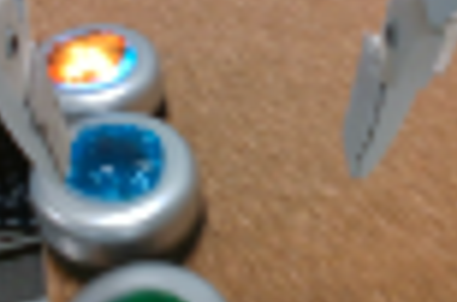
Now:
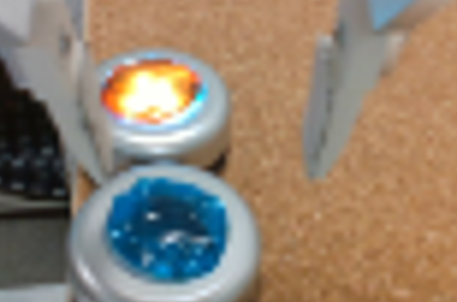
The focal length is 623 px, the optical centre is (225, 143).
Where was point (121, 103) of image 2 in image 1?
[61, 74]
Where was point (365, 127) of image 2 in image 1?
[288, 66]
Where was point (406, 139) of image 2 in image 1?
[326, 69]
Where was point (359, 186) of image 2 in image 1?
[287, 114]
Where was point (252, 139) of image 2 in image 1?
[190, 93]
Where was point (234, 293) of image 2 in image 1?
[176, 203]
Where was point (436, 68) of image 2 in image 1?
[347, 6]
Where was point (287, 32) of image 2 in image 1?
[212, 0]
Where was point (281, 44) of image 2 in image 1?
[208, 11]
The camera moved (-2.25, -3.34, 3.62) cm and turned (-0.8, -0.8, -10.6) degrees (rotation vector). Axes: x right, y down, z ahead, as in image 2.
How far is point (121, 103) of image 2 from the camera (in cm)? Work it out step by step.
Same point in image 1: (61, 74)
Lens distortion: small
Without the rotation = (61, 74) rotated by (0.8, 0.8, 10.6) degrees = (86, 37)
Parallax in y = 37 - 103 = -66 px
Pixels from centre = 37 - 143 = -106 px
Depth = (focal length * move down - pixels from centre * move ahead) / parallax = (623 * (-3.34) - (-106) * 3.62) / (-66) = (-2080.82 - (-383.72)) / (-66) = -1697.1 / (-66) = 25.7 cm
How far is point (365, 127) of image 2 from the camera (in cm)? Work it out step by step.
Same point in image 1: (288, 66)
Lens distortion: small
Without the rotation = (288, 66) rotated by (0.8, 0.8, 10.6) degrees = (311, 71)
Parallax in y = 71 - 127 = -56 px
Pixels from centre = 71 - 143 = -72 px
Depth = (focal length * move down - pixels from centre * move ahead) / parallax = (623 * (-3.34) - (-72) * 3.62) / (-56) = (-2080.82 - (-260.64)) / (-56) = -1820.18 / (-56) = 32.5 cm
